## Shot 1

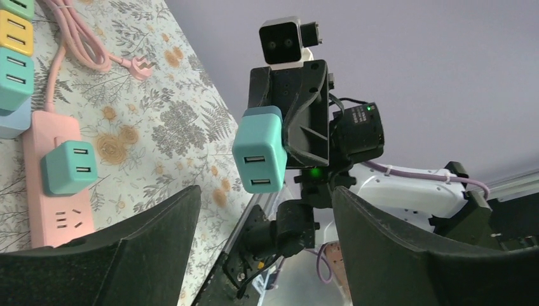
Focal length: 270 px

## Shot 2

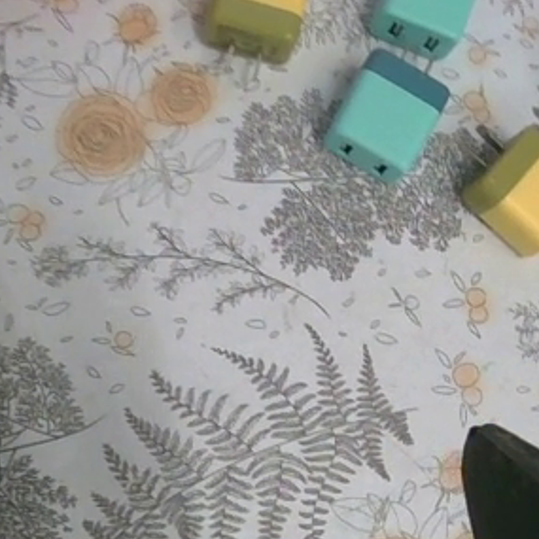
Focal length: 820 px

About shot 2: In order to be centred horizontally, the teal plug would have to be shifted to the left.
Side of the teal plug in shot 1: left.
